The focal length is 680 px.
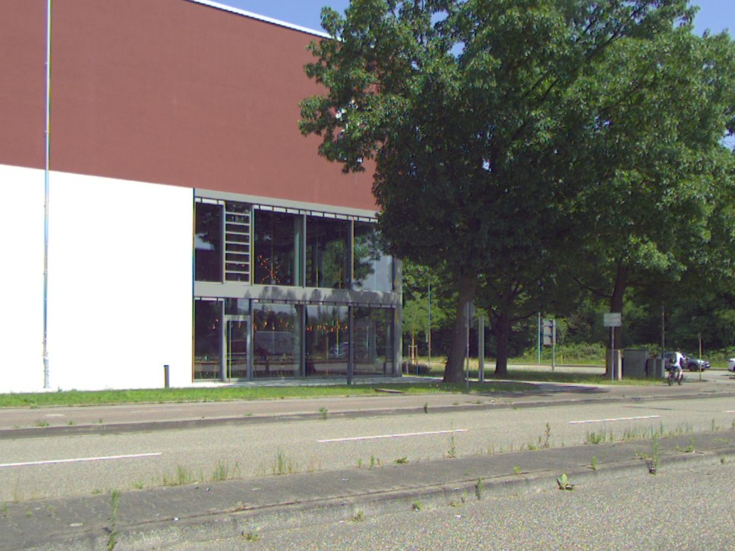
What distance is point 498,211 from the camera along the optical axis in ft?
74.6

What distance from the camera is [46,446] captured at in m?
9.44

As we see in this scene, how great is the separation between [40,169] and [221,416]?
44.6 feet

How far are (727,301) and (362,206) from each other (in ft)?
189

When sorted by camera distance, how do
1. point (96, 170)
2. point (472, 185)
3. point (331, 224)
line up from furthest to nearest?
1. point (331, 224)
2. point (96, 170)
3. point (472, 185)

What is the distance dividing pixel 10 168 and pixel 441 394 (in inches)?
624

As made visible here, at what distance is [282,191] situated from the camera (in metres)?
28.4

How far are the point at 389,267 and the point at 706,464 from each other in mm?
24265

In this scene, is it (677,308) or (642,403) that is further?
(677,308)

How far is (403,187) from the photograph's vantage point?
884 inches

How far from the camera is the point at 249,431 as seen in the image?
11.5 m

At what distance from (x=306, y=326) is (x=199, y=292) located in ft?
32.6

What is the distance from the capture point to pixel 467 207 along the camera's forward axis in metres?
22.3

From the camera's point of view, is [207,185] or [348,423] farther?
[207,185]

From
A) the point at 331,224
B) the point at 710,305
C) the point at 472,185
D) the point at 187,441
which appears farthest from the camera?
the point at 710,305

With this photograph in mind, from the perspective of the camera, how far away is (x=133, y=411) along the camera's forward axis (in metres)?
13.6

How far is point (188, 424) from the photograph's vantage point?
42.9 ft

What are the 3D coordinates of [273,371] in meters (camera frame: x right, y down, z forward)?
(-3.90, 3.81, 27.79)

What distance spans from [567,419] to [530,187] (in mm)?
11807

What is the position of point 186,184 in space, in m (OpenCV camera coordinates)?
(-6.95, -3.36, 25.86)

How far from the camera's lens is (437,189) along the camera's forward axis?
2194 cm

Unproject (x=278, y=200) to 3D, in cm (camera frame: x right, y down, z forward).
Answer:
(-371, -295, 2810)

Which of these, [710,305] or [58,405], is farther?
[710,305]
